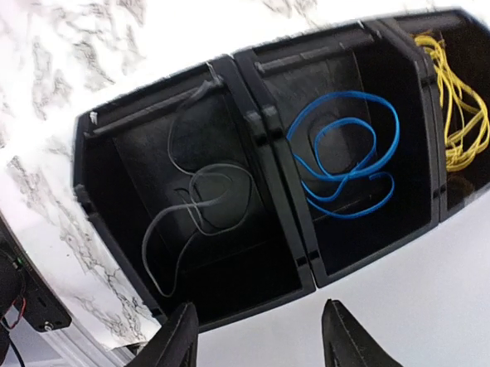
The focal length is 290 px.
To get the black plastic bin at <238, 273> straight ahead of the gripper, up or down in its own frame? down
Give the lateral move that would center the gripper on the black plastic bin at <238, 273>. left by 18 millimeters
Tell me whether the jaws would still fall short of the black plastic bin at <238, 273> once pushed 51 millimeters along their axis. yes
